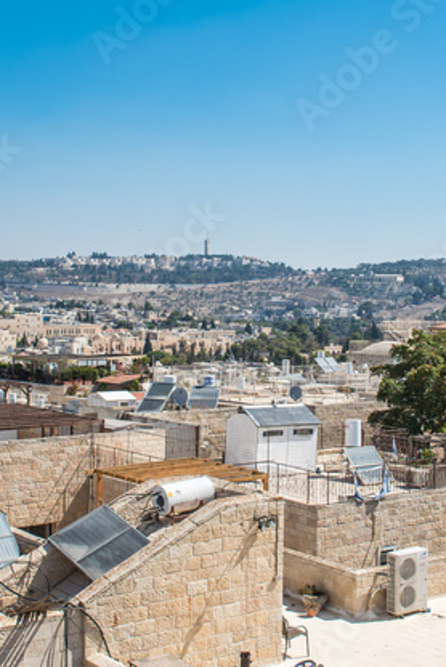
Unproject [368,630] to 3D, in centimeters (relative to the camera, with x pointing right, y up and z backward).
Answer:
(189, -387, -1301)

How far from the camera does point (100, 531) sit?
1154 centimetres

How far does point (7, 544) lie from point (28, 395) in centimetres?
1159

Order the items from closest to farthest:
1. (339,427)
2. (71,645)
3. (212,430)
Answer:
(71,645) < (212,430) < (339,427)

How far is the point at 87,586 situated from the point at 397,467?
9861 mm

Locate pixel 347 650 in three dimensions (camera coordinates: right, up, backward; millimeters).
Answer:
(1529, -3881, -12276)

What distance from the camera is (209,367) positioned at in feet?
218

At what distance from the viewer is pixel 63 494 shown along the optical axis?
58.8ft

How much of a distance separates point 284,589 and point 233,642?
3.18 meters

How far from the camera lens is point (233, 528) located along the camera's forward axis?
11.4 meters

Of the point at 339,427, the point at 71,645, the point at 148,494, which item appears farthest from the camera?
the point at 339,427

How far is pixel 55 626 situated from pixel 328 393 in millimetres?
30604

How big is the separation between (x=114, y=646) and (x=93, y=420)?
409 inches

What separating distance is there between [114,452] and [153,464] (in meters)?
2.86

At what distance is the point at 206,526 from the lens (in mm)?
11153

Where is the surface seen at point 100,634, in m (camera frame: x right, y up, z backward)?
(-1.22, -3.03, -10.22)

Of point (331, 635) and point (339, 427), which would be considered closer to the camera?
point (331, 635)

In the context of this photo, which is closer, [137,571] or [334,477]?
[137,571]

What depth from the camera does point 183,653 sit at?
1102cm

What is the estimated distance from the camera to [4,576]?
12.0 m

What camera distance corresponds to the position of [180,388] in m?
34.4

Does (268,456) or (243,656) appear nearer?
(243,656)

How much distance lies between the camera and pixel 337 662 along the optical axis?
11831mm
